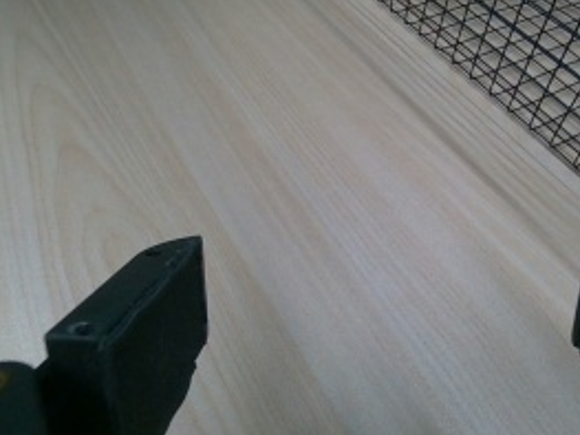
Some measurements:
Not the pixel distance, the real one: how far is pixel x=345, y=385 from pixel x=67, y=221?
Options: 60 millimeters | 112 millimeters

112 millimeters

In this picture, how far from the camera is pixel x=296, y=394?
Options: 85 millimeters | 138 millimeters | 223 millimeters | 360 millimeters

138 millimeters

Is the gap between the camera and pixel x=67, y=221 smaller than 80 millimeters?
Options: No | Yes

No

